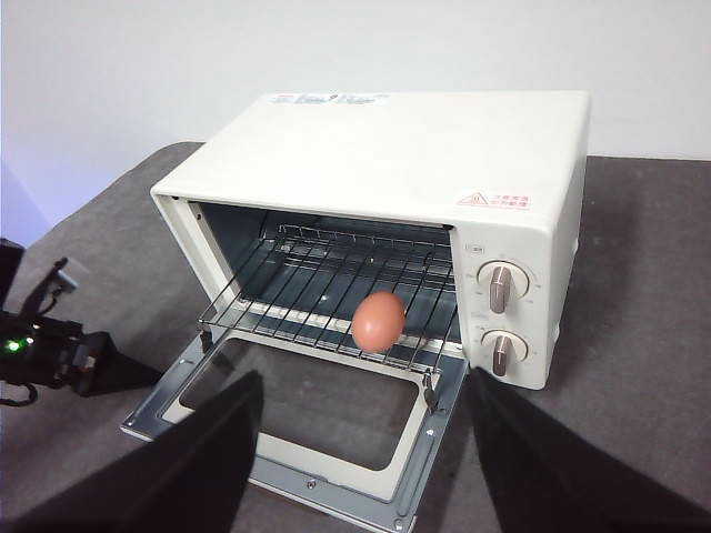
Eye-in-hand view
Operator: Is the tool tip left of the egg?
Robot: Yes.
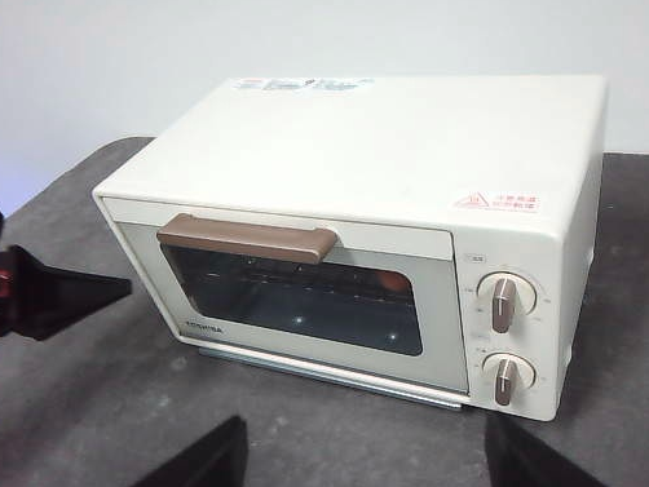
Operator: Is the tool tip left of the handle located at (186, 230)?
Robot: No.
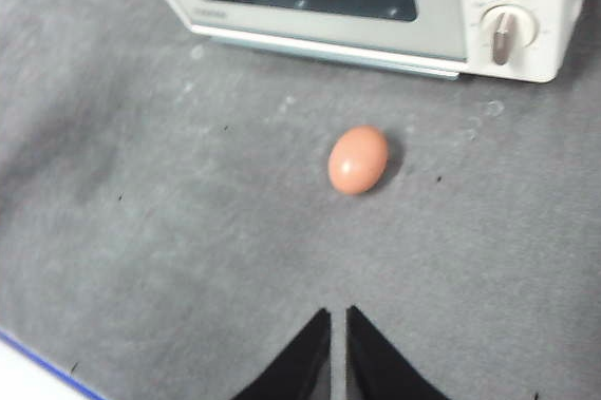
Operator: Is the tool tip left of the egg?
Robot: Yes.
